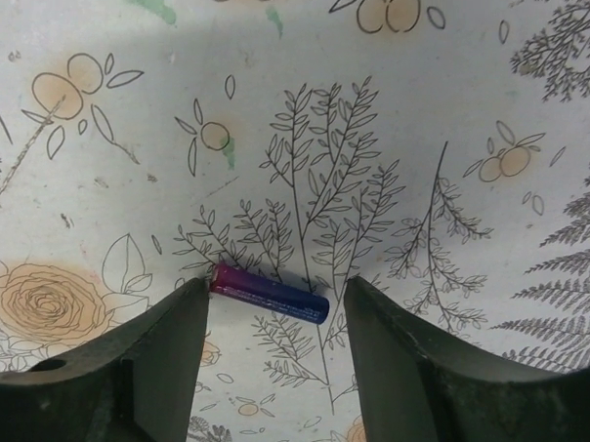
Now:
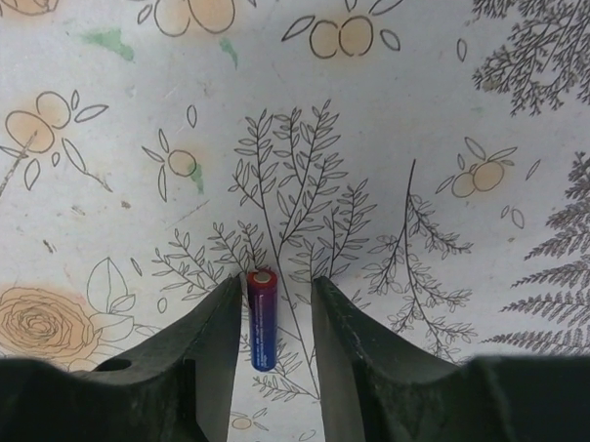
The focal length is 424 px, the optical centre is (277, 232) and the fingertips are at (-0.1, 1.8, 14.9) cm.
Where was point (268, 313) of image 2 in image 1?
[287, 296]
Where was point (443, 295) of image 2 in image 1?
[460, 280]
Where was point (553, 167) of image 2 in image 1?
[576, 154]
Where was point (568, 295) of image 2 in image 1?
[576, 282]
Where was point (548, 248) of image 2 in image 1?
[563, 235]
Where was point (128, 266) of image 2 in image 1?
[148, 244]
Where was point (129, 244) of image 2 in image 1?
[151, 220]
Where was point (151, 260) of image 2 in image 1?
[173, 237]
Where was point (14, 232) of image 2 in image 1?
[30, 204]
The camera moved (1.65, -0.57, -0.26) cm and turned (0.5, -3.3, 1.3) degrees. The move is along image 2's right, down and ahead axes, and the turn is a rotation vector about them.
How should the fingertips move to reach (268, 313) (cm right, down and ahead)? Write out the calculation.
Match in image 1: (287, 296)
Lens distortion: small
Corrected for the turn = (287, 296) rotated by (-0.5, 3.3, -1.3) degrees = (313, 299)
Shift in x = 313 − 268 = 45 px
Pixels from centre = 313 − 277 = 36 px
Depth = (focal length × move right − pixels from centre × move ahead) ÷ shift = (424 × 1.65 − 36 × (-0.26)) ÷ 45 = (699.6 − (-9.36)) ÷ 45 = 708.96 ÷ 45 = 15.8 cm
Right of the camera = (x − centre x) × depth ÷ focal length = (268 − 277) × 15.8 ÷ 424 = -0.3 cm
Down from the camera = (y − centre y) × depth ÷ focal length = (313 − 232) × 15.8 ÷ 424 = 3.0 cm
From the fingertips = (right, down, depth) − fingertips = (-0.3, 3.0, 15.8) − (-0.1, 1.8, 14.9) = (-0.2, 1.2, 0.9) cm
Would closing now pinch that exact spot? maybe
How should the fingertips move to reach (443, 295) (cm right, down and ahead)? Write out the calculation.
Match in image 1: (460, 280)
Lens distortion: small
Corrected for the turn = (460, 280) rotated by (-0.5, 3.3, -1.3) degrees = (491, 281)
Shift in x = 491 − 443 = 48 px
Pixels from centre = 491 − 277 = 214 px
Depth = (focal length × move right − pixels from centre × move ahead) ÷ shift = (424 × 1.65 − 214 × (-0.26)) ÷ 48 = (699.6 − (-55.64)) ÷ 48 = 755.24 ÷ 48 = 15.7 cm
Right of the camera = (x − centre x) × depth ÷ focal length = (443 − 277) × 15.7 ÷ 424 = 6.1 cm
Down from the camera = (y − centre y) × depth ÷ focal length = (295 − 232) × 15.7 ÷ 424 = 2.3 cm
From the fingertips = (right, down, depth) − fingertips = (6.1, 2.3, 15.7) − (-0.1, 1.8, 14.9) = (6.2, 0.5, 0.8) cm
Would closing now pinch that exact spot? no
